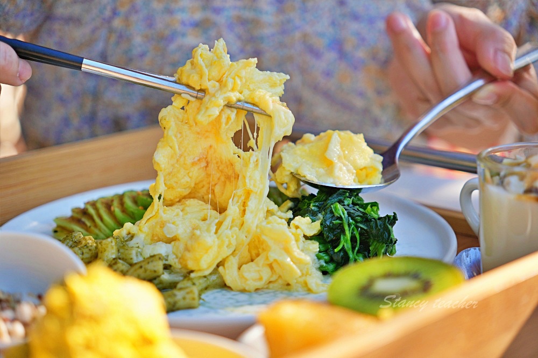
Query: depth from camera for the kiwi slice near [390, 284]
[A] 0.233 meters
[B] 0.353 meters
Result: [B]
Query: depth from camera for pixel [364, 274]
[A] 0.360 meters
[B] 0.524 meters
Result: [A]
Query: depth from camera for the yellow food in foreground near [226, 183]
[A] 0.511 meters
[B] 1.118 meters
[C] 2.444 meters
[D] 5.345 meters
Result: [A]
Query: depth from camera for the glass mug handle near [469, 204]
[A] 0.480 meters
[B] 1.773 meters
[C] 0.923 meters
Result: [A]
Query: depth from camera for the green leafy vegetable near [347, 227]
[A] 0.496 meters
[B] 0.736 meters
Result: [A]
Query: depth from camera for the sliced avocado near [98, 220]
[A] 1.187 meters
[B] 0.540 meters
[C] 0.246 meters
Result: [B]
